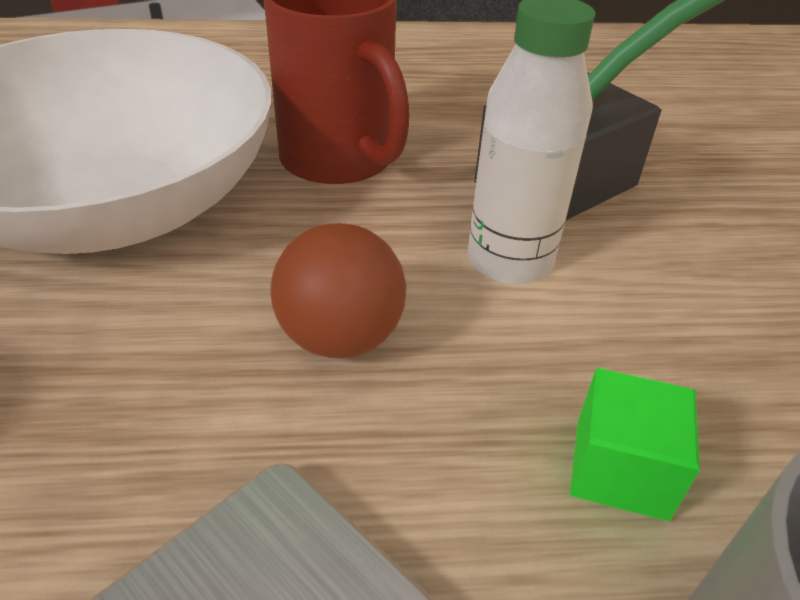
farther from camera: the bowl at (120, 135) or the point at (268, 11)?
bowl at (120, 135)
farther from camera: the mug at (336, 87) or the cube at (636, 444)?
mug
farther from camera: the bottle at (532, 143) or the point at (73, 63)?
point at (73, 63)
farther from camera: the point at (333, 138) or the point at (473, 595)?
point at (333, 138)
